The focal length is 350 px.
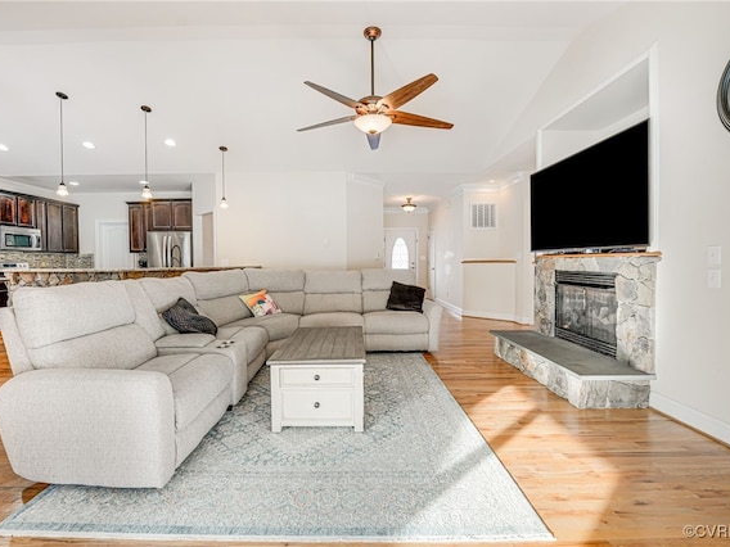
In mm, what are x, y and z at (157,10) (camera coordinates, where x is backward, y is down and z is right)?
(-2708, -2110, -1672)

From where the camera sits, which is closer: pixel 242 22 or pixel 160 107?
pixel 242 22

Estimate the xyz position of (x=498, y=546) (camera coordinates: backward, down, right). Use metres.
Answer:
(-1.41, 1.10, 0.53)

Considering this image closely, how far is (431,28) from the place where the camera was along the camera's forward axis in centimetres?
333

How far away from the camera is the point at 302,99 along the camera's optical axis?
4662 millimetres

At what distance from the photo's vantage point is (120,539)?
1392mm

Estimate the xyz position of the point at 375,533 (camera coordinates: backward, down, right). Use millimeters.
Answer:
(-1449, 1091, 43)

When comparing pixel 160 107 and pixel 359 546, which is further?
pixel 160 107

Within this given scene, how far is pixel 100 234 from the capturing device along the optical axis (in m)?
7.31

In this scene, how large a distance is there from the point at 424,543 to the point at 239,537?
765mm

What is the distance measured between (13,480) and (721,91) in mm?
4670

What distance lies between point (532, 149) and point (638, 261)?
2.61 m

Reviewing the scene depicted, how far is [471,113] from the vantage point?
495 centimetres

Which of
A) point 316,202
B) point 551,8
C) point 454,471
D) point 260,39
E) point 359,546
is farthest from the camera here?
point 316,202

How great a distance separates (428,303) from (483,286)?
2773 millimetres

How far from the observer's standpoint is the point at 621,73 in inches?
117

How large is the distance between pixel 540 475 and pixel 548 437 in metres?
0.47

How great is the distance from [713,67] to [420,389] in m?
3.00

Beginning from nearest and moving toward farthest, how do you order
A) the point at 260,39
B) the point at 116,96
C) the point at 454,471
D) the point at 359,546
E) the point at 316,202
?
1. the point at 359,546
2. the point at 454,471
3. the point at 260,39
4. the point at 116,96
5. the point at 316,202

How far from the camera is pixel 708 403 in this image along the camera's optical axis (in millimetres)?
2311

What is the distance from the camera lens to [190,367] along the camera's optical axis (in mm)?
2120

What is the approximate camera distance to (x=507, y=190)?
6.83 meters

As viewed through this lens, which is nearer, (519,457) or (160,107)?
(519,457)
